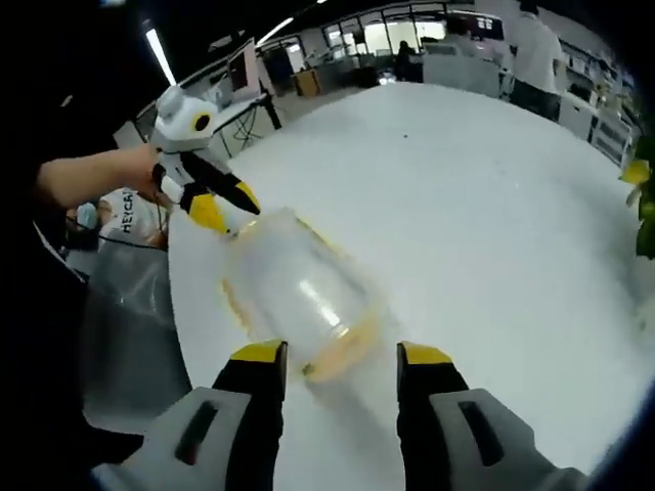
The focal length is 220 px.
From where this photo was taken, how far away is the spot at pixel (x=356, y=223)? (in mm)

299

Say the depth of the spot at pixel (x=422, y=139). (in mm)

400

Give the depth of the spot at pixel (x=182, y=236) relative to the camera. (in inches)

17.2

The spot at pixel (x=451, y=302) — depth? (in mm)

197

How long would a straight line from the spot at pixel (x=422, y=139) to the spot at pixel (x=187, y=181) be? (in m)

0.439

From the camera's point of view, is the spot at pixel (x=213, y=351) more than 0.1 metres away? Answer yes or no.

yes

